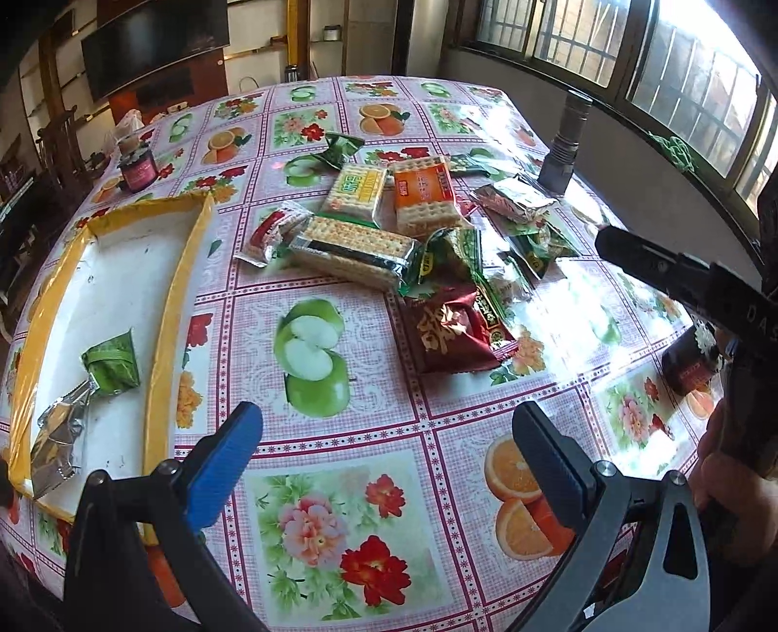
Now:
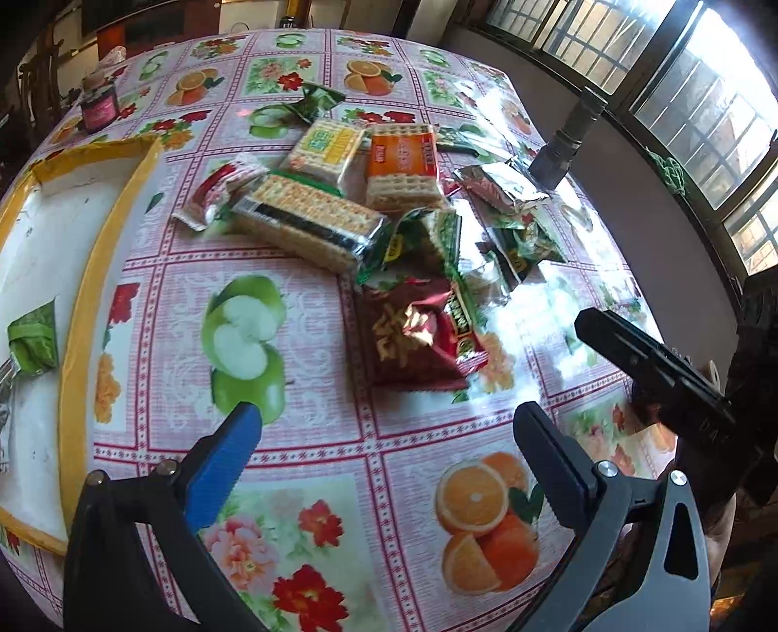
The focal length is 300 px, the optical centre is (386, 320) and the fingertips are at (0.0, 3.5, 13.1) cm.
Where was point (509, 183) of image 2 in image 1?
[519, 195]
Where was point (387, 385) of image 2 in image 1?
[433, 371]
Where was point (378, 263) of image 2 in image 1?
[415, 277]
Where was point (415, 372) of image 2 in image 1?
[455, 357]
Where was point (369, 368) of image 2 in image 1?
[417, 361]
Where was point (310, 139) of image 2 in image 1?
[343, 183]
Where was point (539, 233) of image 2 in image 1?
[551, 234]
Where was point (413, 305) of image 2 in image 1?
[446, 305]
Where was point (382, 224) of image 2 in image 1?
[414, 247]
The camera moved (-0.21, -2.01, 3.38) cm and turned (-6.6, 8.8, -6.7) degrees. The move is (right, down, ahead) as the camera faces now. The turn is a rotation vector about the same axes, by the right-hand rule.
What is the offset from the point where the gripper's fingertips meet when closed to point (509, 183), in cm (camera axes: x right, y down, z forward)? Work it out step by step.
Match in image 1: (519, 195)
Lens distortion: too large to triangulate
Depth by eye ~ 24.8 cm
Right of the camera ~ 11.9 cm
Down from the camera ~ -13.2 cm
From the fingertips = (right, down, depth) - fingertips = (11.9, -13.2, 24.8) - (0.0, 3.5, 13.1) = (11.9, -16.7, 11.7) cm
Between the fingers? no
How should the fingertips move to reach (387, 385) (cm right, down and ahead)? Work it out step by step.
Match in image 1: (433, 371)
Lens distortion: small
With the camera's turn undone = (433, 371) rotated by (6.6, -8.8, 6.7) degrees = (382, 338)
Shift in y = 338 - 385 = -47 px
Pixels from centre = 338 - 320 = 18 px
Depth = (focal length * move down - pixels from centre * move ahead) / shift = (300 * (-2.01) - 18 * 3.38) / (-47) = (-603 - 60.84) / (-47) = -663.84 / (-47) = 14.1 cm
Right of the camera = (x - centre x) * depth / focal length = (387 - 386) * 14.1 / 300 = 0.0 cm
Down from the camera = (y - centre y) * depth / focal length = (385 - 320) * 14.1 / 300 = 3.1 cm
From the fingertips = (right, down, depth) - fingertips = (0.0, 3.1, 14.1) - (0.0, 3.5, 13.1) = (0.0, -0.4, 1.0) cm
Between the fingers? maybe
